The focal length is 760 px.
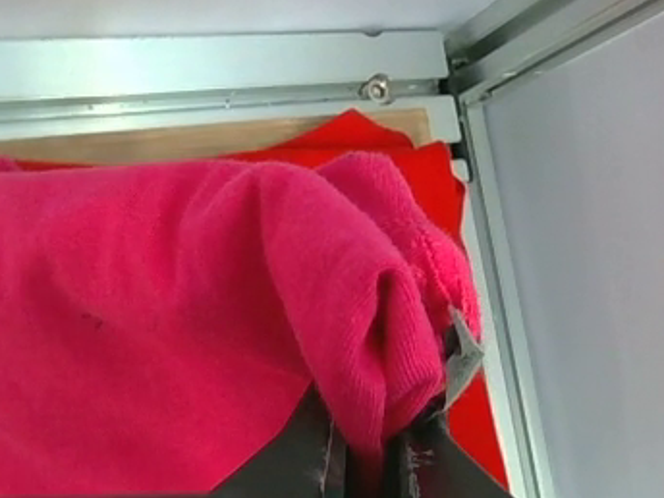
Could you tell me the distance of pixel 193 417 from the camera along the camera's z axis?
160 mm

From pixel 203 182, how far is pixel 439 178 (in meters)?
0.150

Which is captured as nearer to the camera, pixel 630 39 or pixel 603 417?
pixel 630 39

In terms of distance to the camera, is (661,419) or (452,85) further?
(452,85)

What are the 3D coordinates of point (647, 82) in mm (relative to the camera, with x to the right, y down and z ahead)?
(122, -64, 288)

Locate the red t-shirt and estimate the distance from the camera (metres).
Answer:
[377,136], 0.295 metres

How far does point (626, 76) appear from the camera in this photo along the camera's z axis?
0.971 ft

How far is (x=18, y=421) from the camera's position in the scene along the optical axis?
17.0 cm

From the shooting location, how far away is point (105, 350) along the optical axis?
0.535ft

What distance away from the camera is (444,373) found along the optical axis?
0.103m

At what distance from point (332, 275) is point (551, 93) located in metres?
0.257

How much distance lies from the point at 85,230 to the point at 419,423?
3.42 inches

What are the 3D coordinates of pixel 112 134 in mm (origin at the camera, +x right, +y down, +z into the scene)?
(-77, -40, 276)

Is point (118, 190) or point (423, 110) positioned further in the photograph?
point (423, 110)

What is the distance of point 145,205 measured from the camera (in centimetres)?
16.0

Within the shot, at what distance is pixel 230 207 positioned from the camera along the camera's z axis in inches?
5.38

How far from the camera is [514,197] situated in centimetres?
36.3

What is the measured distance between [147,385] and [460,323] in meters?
0.080
